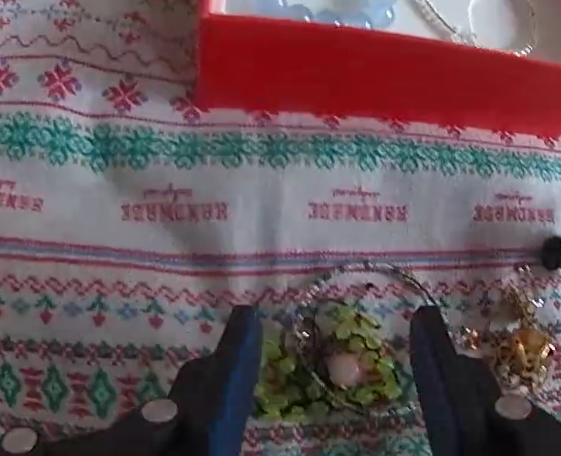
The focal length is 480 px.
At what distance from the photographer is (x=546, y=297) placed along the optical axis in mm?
182

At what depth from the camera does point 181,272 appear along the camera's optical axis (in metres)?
0.164

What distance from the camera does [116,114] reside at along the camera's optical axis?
175 mm

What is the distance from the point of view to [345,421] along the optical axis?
0.513 feet

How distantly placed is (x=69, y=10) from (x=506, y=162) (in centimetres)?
19.8

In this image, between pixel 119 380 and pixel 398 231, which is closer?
pixel 119 380

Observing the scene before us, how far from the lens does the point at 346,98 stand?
180mm

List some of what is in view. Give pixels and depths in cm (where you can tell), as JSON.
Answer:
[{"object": "silver chain bracelet", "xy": [472, 4]}, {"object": "red box", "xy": [398, 77], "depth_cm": 16.5}, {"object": "pale pink bead", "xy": [333, 372], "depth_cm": 16.0}]

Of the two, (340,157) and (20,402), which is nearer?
(20,402)

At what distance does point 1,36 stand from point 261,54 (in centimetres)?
11.4

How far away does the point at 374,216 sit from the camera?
7.09 inches

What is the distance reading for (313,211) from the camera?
0.175 metres

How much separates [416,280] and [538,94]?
0.092 meters

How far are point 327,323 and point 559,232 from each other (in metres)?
0.114

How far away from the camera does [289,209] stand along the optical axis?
0.173 m

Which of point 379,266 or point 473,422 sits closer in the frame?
point 473,422

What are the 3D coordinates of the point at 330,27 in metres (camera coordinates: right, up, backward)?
(0.014, 0.062, -0.137)

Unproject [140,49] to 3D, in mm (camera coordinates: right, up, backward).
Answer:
(-60, 73, -182)
